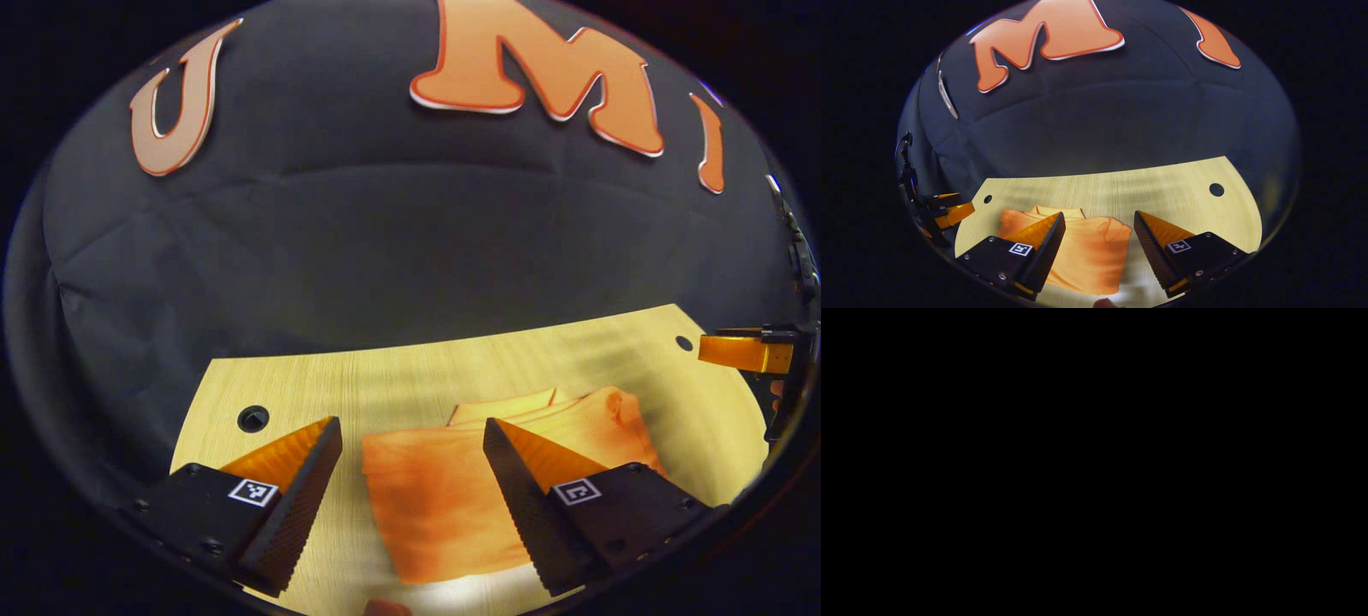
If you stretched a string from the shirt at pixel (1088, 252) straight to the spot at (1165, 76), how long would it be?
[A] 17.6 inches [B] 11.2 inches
A
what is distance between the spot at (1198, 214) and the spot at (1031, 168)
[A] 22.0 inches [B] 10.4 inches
A
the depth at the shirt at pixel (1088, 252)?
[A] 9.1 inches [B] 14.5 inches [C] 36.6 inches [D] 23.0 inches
A
